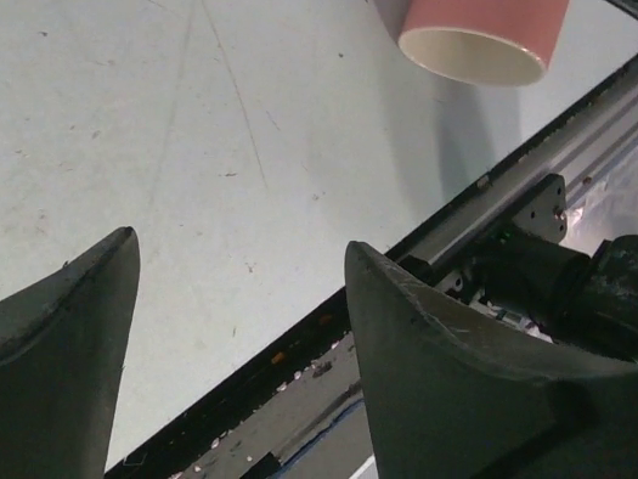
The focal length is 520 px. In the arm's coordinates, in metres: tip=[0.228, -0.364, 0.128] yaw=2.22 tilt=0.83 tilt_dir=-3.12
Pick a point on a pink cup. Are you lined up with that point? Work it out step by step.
Pink cup: at (484, 20)
Spot straight below the gripper: (107, 178)
Gap right in the picture ~ 0.180 m
Gap up in the picture ~ 0.074 m
Picture right, in the arm's axes = (cos(yaw), sin(yaw)) = (cos(2.22), sin(2.22)) = (-0.605, 0.797)
Picture up, in the arm's axes = (-sin(yaw), cos(yaw)) = (-0.797, -0.605)
Move = gap right * picture right + gap up * picture up = 0.180 * (-0.605, 0.797) + 0.074 * (-0.797, -0.605) = (-0.168, 0.099) m
New position = tip + move = (0.228, -0.364) + (-0.168, 0.099) = (0.060, -0.265) m
Distance to move = sqrt((-0.168)**2 + 0.099**2) = 0.195 m
Lined up (within 0.02 m)? 0.195 >= 0.02, so no
